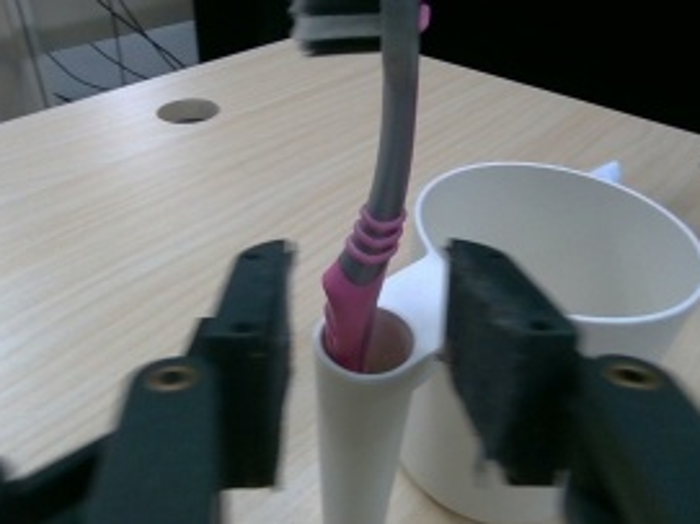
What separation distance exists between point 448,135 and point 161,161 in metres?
0.210

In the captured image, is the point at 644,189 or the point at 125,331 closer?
the point at 125,331

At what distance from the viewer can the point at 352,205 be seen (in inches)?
13.40

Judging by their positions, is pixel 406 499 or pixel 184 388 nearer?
pixel 184 388

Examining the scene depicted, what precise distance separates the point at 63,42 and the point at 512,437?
5.529 ft

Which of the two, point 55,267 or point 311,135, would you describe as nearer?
point 55,267

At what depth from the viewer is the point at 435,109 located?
0.463m

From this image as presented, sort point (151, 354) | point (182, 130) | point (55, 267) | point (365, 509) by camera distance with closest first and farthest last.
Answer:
point (365, 509) < point (151, 354) < point (55, 267) < point (182, 130)

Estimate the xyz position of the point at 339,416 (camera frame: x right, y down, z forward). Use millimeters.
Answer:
(-2, 32, 118)

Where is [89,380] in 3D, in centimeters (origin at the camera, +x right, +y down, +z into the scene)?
(-10.6, 4.8, 22.4)

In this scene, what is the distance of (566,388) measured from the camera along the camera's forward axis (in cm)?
7.5

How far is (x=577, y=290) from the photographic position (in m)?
0.193

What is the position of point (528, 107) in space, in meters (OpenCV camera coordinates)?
(0.150, -0.131, 0.475)

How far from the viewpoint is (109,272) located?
0.279 meters

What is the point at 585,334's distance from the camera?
0.413 ft

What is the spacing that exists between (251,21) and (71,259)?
3.763ft

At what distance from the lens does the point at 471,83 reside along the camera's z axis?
0.514m

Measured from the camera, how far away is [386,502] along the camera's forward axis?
0.143m

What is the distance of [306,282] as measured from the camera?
0.281m

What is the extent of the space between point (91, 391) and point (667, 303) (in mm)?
204

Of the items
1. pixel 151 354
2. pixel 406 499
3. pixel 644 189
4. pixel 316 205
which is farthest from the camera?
pixel 644 189
